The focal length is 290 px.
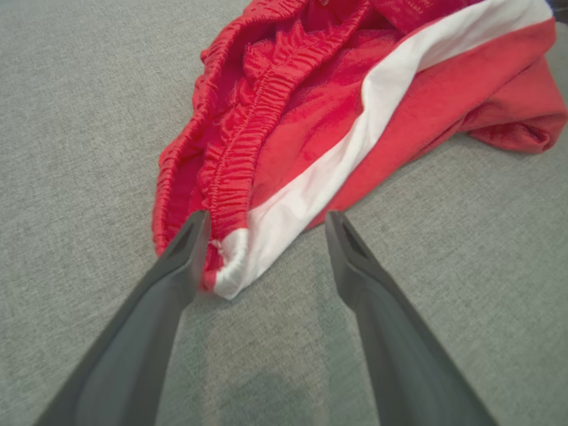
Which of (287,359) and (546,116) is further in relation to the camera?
(546,116)

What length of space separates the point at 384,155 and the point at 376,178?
0.012 m

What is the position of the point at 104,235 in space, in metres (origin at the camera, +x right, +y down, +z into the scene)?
(-0.079, 0.010, 0.119)

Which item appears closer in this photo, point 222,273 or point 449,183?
point 222,273

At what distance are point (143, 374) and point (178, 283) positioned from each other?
2.2cm

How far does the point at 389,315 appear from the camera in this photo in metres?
0.067

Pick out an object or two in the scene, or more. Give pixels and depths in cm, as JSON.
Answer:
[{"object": "garment", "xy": [330, 112], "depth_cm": 13.9}]

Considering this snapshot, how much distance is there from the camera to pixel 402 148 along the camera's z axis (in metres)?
0.137

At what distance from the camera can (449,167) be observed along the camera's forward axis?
164mm

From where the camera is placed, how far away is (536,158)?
0.181 metres

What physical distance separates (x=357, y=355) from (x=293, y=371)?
2.7 centimetres

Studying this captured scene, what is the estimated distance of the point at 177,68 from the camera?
0.170 meters

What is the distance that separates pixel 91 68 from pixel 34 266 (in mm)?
127

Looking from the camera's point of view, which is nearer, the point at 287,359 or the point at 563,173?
the point at 287,359

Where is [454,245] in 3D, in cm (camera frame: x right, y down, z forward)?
(8.3, 1.6, 14.6)

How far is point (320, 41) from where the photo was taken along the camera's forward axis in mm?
160

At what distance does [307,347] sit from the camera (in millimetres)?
117

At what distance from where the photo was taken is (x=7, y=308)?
102 mm
